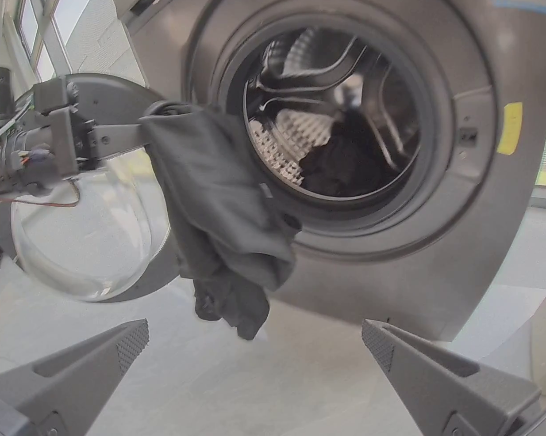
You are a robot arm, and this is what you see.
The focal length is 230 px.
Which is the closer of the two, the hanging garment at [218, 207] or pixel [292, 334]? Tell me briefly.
The nearer one is the hanging garment at [218, 207].
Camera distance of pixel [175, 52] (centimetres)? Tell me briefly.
Around 28.6 centimetres.
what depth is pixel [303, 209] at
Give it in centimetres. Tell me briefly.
I'd say 41.7 centimetres.
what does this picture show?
a robot arm is holding a dark piece of clothing in front of an open washing machine.
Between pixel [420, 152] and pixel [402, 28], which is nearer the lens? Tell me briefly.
That would be pixel [402, 28].
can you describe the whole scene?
a grey front-loading washer stands with its round glass door swung open and some dark fabric inside the drum. a robot arm on the left holds up a dark garment near the opening. the two jaws of another gripper poke in from the bottom, over a pale floor.
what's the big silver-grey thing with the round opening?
a front-loading washing machine
